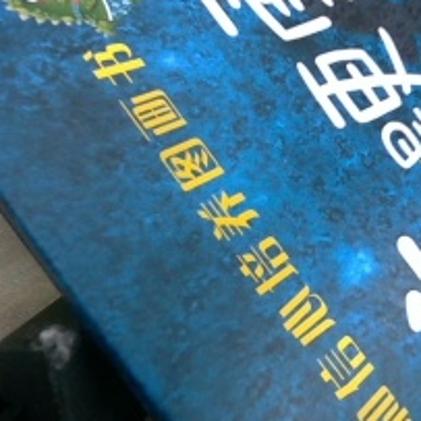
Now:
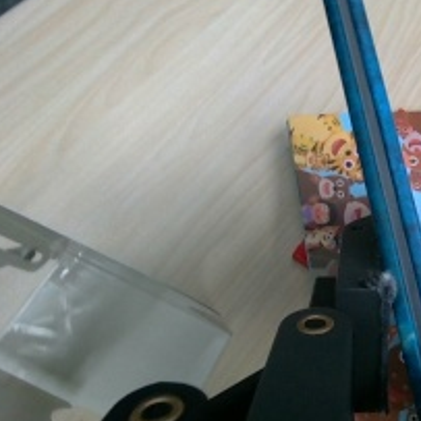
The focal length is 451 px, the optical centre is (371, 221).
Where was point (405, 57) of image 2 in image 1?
out of view
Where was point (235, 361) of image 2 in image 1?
out of view
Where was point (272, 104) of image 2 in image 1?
out of view
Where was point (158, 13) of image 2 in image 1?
out of view
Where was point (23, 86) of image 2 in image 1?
out of view
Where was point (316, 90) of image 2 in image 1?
out of view
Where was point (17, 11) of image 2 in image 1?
out of view
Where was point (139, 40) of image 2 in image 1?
out of view
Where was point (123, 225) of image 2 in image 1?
out of view
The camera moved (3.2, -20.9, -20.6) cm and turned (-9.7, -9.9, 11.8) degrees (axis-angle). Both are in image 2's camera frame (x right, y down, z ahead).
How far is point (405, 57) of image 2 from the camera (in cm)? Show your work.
In image 1: out of view, so can't triangulate
Estimated depth ≈ 46.5 cm
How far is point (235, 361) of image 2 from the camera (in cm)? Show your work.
In image 1: out of view, so can't triangulate
Estimated depth ≈ 33.9 cm
